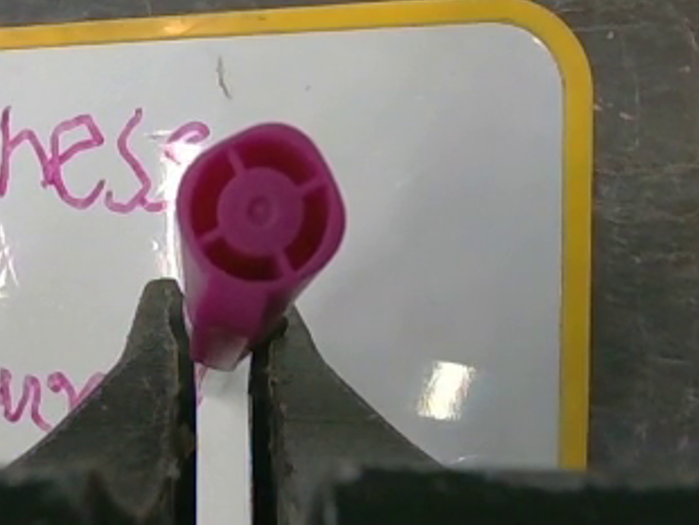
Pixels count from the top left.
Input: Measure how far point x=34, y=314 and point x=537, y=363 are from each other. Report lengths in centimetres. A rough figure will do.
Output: 13 centimetres
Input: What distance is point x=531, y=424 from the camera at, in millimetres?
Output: The depth is 206 millimetres.
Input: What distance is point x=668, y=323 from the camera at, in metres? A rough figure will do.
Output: It's roughly 0.30 metres from the lens.
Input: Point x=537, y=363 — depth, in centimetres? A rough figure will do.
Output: That's 20 centimetres.
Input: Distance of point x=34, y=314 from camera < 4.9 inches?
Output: No
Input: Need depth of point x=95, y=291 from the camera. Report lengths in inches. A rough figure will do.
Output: 9 inches or so.
